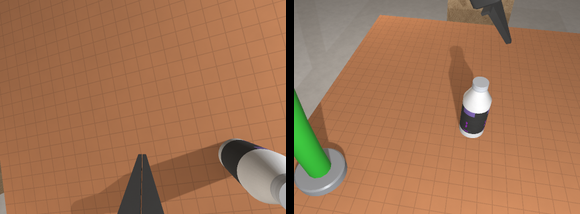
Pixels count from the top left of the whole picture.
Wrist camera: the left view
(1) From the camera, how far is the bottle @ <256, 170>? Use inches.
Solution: 6.5 in, roughly.
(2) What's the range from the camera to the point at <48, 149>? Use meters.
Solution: Its depth is about 0.337 m.
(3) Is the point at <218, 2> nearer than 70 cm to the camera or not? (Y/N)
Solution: Y
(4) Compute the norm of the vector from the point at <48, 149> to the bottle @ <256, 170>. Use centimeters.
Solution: Looks like 35.9 cm.
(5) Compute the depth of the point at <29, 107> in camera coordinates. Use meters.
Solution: Depth: 0.350 m.
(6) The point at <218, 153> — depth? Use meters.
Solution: I'd estimate 0.273 m.
